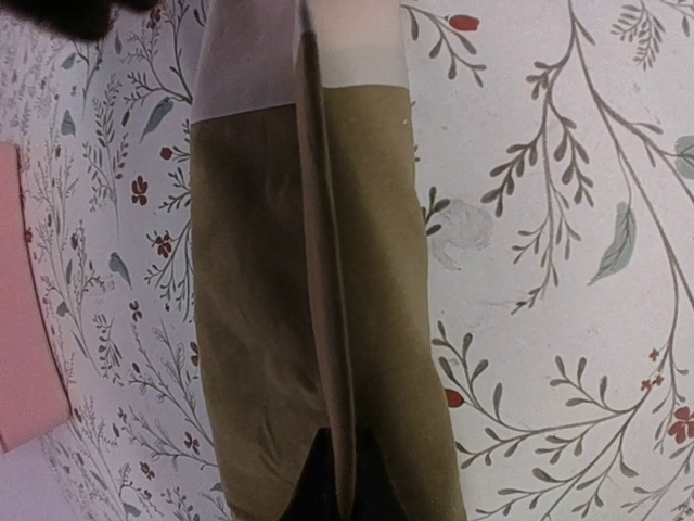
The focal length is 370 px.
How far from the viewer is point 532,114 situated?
102 mm

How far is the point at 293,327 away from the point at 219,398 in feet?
0.207

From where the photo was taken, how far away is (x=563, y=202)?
0.102 metres

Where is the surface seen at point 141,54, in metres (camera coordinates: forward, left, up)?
(0.173, 0.119, 0.117)

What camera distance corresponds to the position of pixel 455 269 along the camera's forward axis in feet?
0.387

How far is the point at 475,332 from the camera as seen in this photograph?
11.7cm

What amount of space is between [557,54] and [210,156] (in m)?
0.131

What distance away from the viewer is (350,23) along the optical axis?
10.2cm

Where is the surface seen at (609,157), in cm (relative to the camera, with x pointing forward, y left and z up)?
(9.4, -8.4, 3.1)

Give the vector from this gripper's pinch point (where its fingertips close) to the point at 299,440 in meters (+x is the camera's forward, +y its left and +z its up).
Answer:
(0.045, 0.018, -0.024)

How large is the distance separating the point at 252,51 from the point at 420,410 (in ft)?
0.452

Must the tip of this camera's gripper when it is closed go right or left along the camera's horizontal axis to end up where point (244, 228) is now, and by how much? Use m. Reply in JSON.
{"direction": "left", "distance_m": 0.037}

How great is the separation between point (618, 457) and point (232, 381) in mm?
162

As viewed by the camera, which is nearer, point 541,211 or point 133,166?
point 541,211

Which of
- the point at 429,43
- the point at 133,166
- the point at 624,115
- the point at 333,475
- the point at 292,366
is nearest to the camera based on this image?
the point at 333,475

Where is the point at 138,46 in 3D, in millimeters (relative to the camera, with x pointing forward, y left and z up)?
(174, 123, 125)

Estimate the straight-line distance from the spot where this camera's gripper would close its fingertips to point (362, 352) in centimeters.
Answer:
2.8

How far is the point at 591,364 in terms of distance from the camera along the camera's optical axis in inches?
3.99

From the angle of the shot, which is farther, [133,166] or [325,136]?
[133,166]

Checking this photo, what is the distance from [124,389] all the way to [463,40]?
26.8 centimetres

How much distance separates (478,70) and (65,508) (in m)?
0.656

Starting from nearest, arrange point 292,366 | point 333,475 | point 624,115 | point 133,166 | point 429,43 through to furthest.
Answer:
point 333,475 < point 624,115 < point 429,43 < point 292,366 < point 133,166

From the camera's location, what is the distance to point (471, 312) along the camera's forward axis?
0.117 metres

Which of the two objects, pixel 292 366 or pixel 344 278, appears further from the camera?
pixel 292 366

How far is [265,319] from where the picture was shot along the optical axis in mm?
137

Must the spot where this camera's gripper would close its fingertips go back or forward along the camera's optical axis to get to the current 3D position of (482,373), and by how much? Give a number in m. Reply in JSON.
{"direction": "forward", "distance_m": 0.023}

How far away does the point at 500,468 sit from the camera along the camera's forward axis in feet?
0.381
